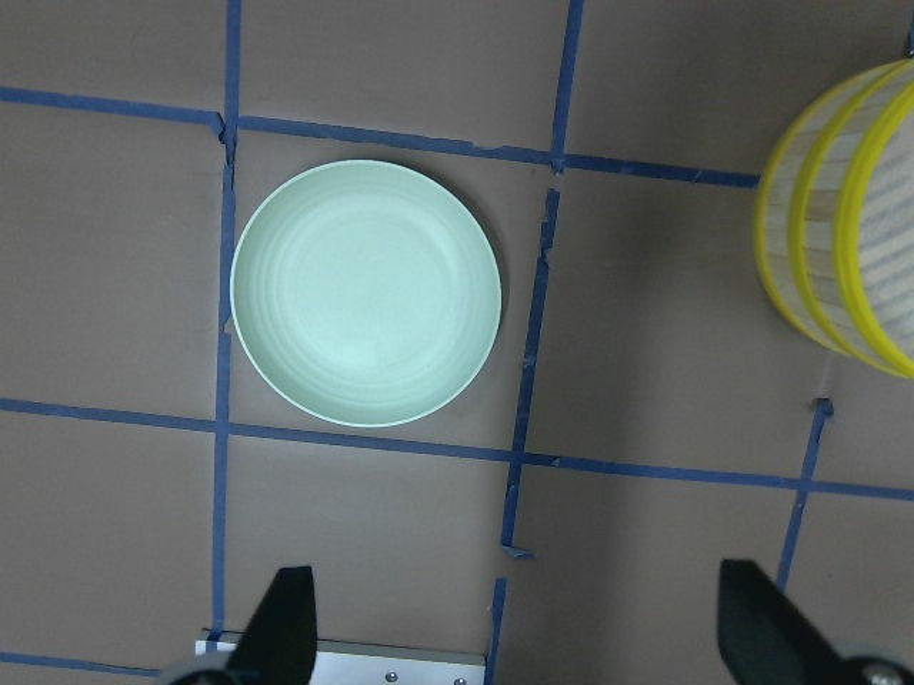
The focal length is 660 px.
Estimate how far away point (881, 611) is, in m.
0.579
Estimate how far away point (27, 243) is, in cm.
50.7
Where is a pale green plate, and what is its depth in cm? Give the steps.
Location: (366, 288)
Opposite edges: (232, 293), (500, 293)
Apparent size = 500 - 232 = 268 px
Actual size ≈ 19.9 cm
Distance from the camera = focal length · actual size / apparent size = 660 · 19.9 / 268 = 49.0 cm
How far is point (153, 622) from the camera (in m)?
0.583
